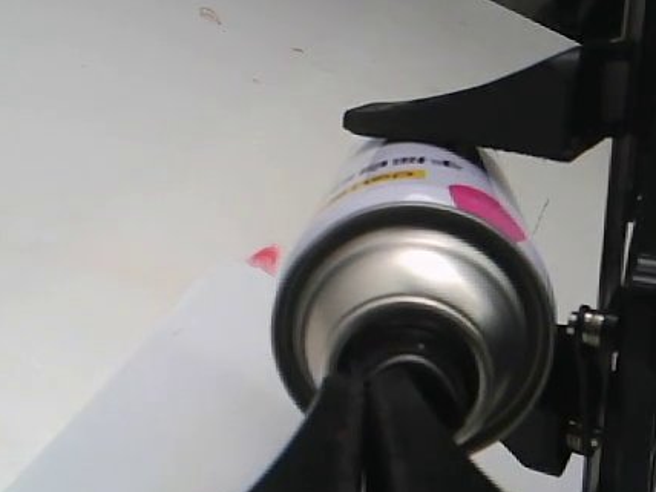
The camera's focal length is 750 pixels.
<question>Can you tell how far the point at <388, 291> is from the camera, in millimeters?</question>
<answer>141 mm</answer>
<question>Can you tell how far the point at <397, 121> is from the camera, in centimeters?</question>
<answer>20.1 cm</answer>
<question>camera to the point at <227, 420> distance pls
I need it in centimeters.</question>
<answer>32.0 cm</answer>
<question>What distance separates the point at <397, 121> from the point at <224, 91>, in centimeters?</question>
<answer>34.0 cm</answer>
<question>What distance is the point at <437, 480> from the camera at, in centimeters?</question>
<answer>8.3 cm</answer>
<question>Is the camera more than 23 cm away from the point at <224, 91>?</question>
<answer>Yes</answer>
